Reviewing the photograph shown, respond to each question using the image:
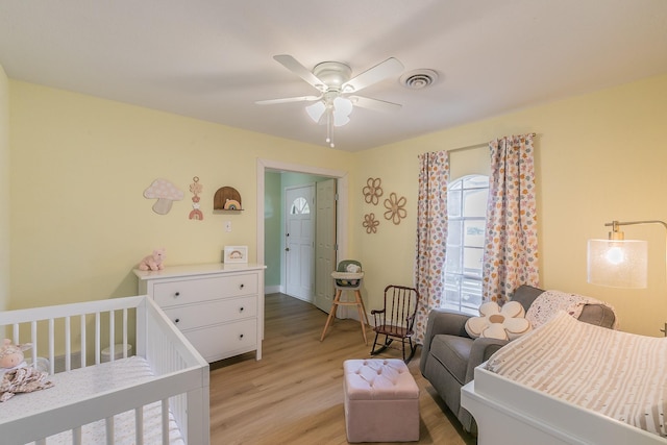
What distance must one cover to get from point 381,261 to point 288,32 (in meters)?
2.83

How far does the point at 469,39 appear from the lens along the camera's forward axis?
1.58 metres

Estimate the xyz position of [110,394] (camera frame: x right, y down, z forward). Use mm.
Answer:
(-649, 502, 864)

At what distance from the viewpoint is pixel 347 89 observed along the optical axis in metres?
1.81

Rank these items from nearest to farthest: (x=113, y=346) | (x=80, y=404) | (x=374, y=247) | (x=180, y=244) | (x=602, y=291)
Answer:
(x=80, y=404) → (x=113, y=346) → (x=602, y=291) → (x=180, y=244) → (x=374, y=247)

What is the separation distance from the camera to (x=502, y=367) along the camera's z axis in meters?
1.08

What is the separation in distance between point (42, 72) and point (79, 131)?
46cm

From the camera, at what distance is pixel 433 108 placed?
258 centimetres

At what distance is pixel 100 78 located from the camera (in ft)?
6.83

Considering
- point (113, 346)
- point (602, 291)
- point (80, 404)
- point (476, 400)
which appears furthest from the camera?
point (602, 291)

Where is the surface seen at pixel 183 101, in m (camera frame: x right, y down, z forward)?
(-1.25, -1.01, 2.47)

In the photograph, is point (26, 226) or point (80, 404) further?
point (26, 226)

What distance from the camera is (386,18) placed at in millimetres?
1430

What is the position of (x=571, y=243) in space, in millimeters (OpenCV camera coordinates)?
(1881, 165, 2340)

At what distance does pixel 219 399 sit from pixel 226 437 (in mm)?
437

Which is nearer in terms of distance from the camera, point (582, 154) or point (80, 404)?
point (80, 404)

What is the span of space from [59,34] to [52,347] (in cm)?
172

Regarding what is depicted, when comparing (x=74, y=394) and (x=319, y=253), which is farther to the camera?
(x=319, y=253)

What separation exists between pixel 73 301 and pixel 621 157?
4.27 metres

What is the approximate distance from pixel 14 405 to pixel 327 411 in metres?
1.66

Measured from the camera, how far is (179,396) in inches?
50.1

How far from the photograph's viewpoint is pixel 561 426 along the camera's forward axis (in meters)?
0.88

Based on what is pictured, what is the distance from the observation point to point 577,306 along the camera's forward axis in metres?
1.92
